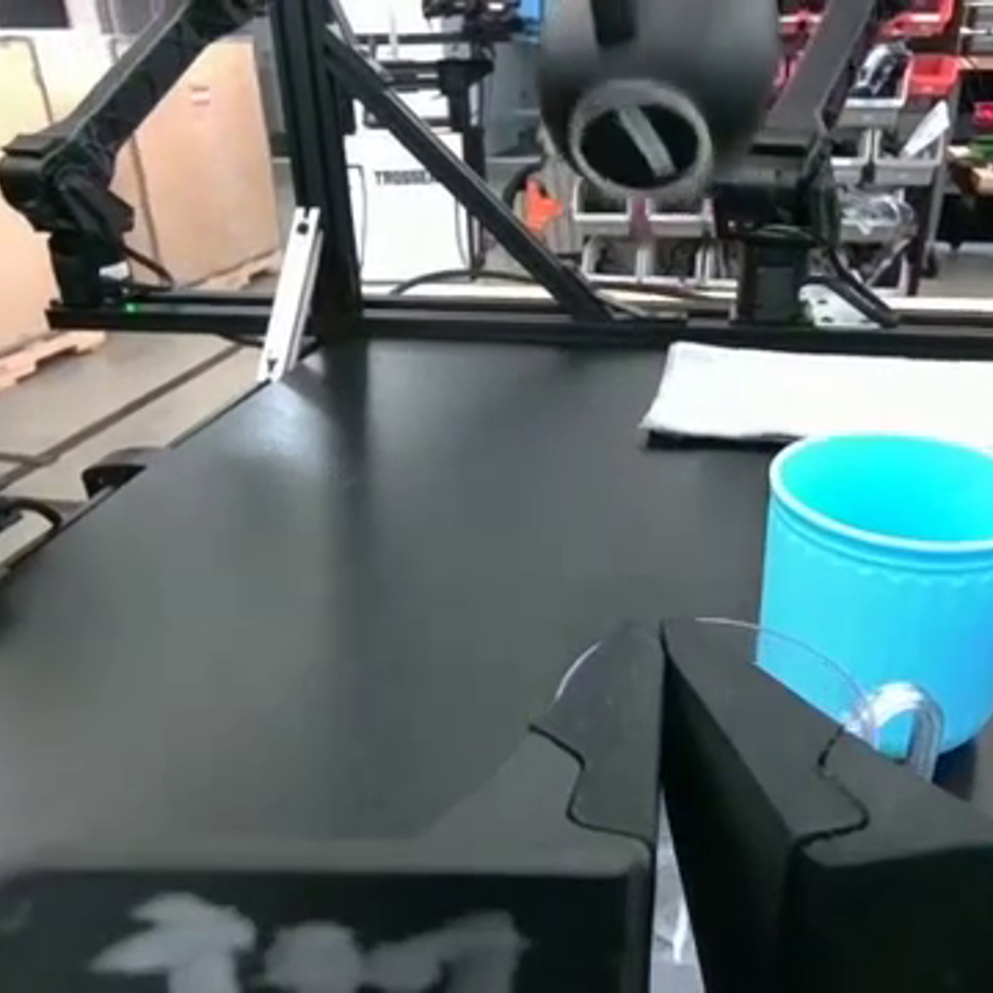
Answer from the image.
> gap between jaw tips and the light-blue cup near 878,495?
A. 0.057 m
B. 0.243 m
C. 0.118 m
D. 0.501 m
B
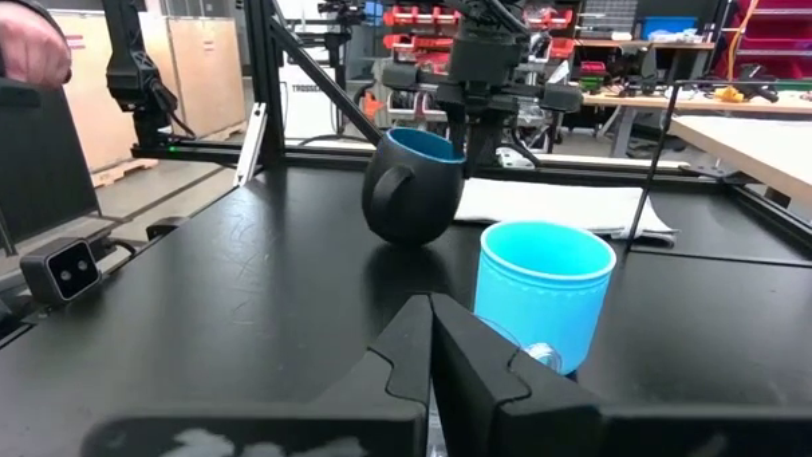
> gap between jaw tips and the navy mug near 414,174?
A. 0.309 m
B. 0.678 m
A
